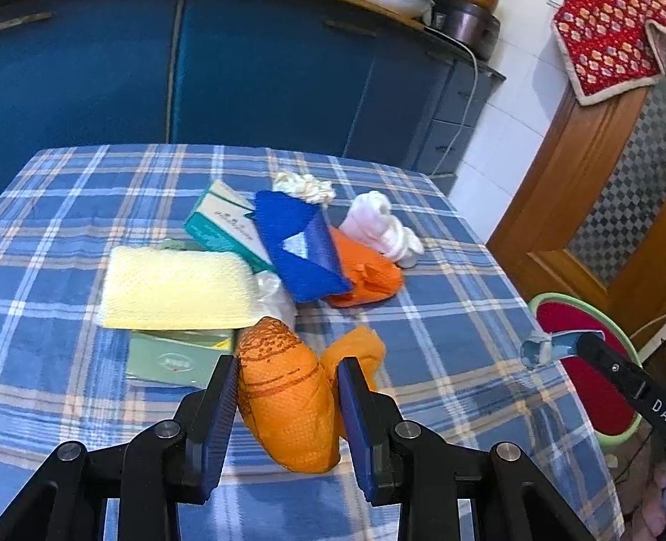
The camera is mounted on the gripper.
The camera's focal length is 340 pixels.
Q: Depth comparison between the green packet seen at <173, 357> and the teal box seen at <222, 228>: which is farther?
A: the teal box
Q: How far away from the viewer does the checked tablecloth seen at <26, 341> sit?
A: approx. 147 mm
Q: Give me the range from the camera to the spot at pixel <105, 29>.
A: approx. 314 mm
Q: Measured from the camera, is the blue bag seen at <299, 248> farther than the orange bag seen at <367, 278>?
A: no
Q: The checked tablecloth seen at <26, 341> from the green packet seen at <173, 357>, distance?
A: approx. 113 mm
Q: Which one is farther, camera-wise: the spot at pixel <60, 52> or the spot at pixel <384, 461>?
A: the spot at pixel <60, 52>
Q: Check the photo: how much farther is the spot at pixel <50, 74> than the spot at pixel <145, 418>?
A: approx. 148 mm
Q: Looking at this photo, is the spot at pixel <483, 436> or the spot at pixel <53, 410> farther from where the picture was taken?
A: the spot at pixel <483, 436>
